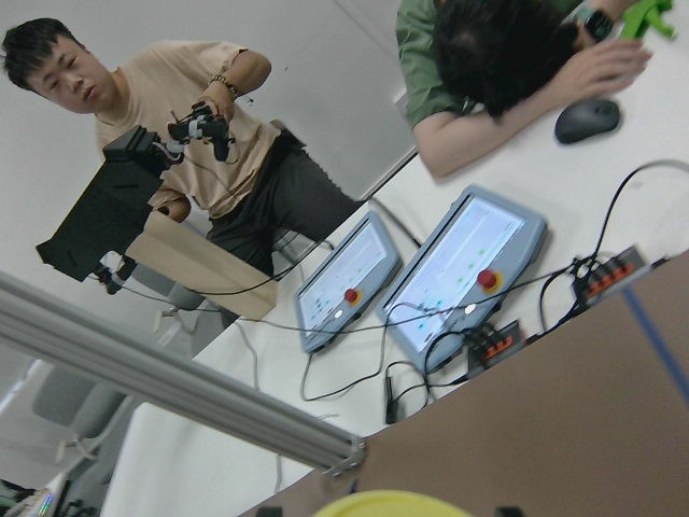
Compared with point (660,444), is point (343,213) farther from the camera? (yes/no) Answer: yes
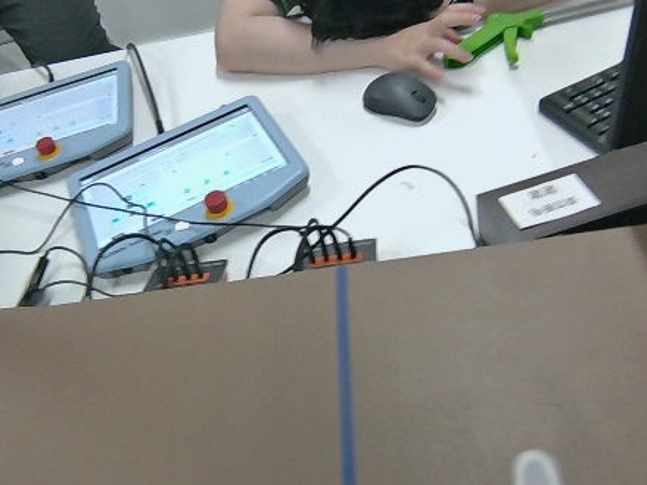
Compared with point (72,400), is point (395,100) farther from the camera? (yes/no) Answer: yes
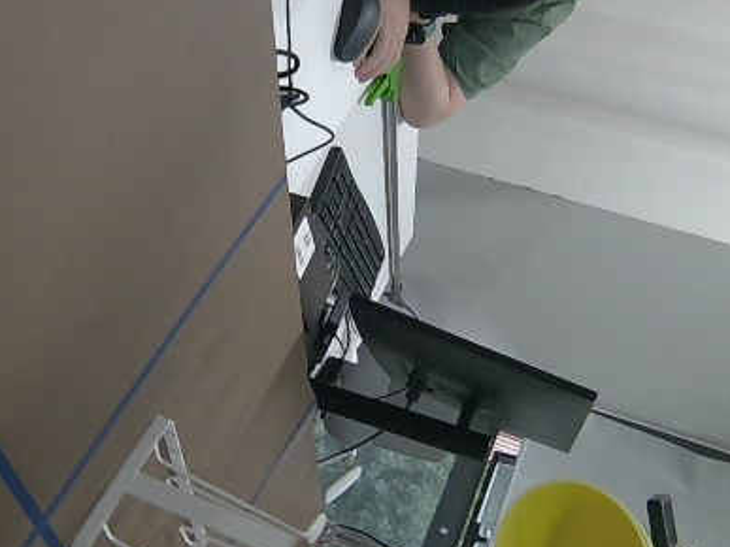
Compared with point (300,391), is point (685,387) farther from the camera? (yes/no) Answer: yes
